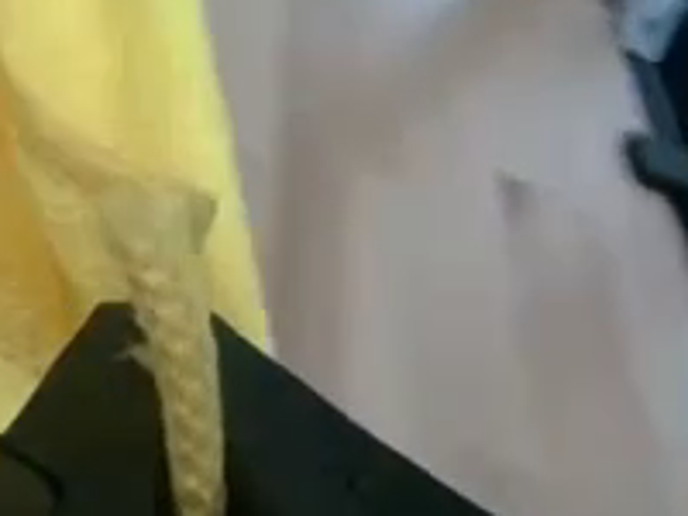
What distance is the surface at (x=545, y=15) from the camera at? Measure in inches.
About 21.4 inches
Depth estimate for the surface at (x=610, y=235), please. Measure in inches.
About 18.0 inches
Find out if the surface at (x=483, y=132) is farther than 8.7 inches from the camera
Yes
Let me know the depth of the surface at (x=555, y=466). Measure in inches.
About 14.1 inches
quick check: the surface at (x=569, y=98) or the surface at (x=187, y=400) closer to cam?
The surface at (x=187, y=400)
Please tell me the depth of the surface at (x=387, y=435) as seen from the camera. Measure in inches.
About 12.7 inches
